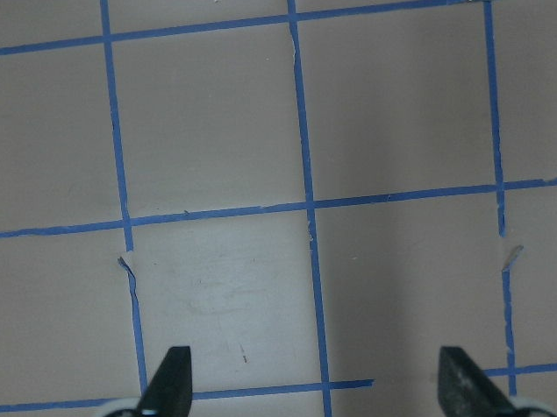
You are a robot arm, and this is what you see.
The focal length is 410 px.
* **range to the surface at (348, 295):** 20.7 in
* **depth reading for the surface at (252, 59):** 20.3 in
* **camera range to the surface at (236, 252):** 20.8 in
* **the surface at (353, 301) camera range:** 20.7 in
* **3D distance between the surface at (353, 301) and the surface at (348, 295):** 0.4 in
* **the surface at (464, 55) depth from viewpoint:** 19.9 in
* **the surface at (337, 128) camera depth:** 20.3 in
